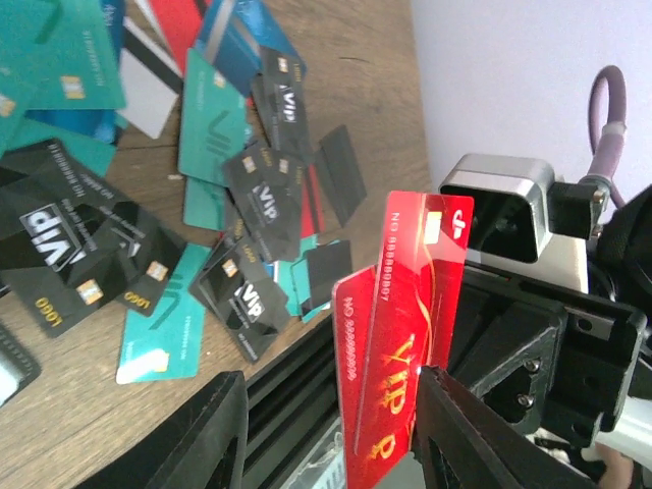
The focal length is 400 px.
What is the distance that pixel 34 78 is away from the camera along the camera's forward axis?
0.187 meters

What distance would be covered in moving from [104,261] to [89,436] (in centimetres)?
9.2

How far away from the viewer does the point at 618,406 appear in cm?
18.5

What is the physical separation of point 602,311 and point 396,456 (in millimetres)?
113

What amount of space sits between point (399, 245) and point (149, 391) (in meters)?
0.191

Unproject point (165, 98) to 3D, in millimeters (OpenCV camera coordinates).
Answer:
(-102, -93, 246)

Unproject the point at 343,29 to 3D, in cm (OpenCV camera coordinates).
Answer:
(1.5, -23.8, 43.0)

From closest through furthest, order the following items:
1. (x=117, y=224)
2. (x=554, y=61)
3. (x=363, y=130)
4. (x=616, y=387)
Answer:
1. (x=616, y=387)
2. (x=117, y=224)
3. (x=363, y=130)
4. (x=554, y=61)

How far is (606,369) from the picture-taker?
180 mm

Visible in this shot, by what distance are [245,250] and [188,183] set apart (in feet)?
0.210

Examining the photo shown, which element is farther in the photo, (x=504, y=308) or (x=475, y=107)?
(x=475, y=107)

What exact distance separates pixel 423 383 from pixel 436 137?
64.4 cm

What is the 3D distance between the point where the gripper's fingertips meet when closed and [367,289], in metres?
0.033

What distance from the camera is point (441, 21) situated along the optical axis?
62.4 cm

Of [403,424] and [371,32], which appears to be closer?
[403,424]

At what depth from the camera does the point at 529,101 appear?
59.2 cm

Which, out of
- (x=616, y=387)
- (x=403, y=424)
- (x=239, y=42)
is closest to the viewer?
(x=403, y=424)

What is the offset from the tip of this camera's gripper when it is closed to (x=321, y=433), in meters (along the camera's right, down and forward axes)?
(-0.009, 0.141, 0.281)

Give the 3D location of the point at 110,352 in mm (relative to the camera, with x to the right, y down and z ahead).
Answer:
(-121, 58, 217)

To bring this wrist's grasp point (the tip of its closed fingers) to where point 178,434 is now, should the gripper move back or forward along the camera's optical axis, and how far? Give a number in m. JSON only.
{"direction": "back", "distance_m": 0.031}

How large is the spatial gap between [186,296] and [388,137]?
35.9 centimetres

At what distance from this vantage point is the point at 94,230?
20.9 cm

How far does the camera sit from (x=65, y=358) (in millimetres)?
198

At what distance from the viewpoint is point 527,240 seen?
0.556 ft

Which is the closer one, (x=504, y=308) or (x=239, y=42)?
(x=504, y=308)

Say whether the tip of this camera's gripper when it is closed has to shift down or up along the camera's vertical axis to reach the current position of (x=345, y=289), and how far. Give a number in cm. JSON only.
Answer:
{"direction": "up", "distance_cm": 2.3}

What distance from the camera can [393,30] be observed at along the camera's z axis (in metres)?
0.539
